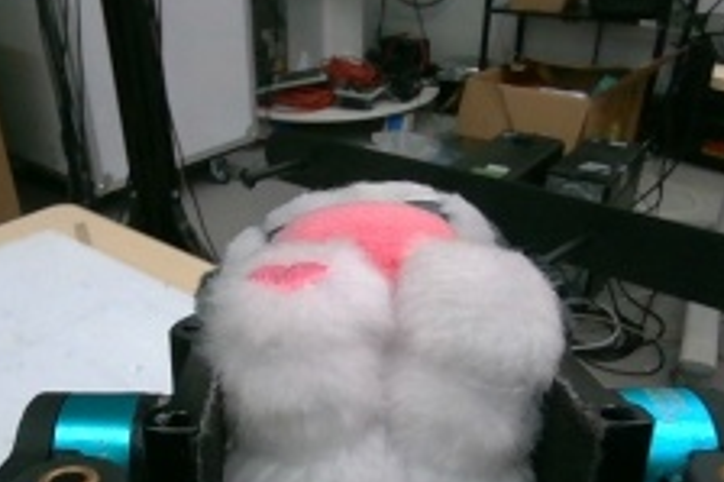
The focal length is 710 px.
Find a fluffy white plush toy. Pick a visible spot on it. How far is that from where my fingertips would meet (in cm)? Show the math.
Where the fingertips would meet: at (346, 376), depth ≈ 11.2 cm
Fluffy white plush toy: at (383, 321), depth ≈ 8.8 cm
Ahead = object depth − fingertip depth = 8.8 − 11.2 = -2.4 cm
Right of the fingertips ≈ 0.3 cm
Down from the fingertips ≈ -0.8 cm
Total distance = √(ahead² + right² + down²) = √((-2.4)² + 0.3² + (-0.8)²) = 2.5 cm
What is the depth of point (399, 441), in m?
0.085
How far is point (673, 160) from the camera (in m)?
2.604
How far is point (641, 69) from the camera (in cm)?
232.7
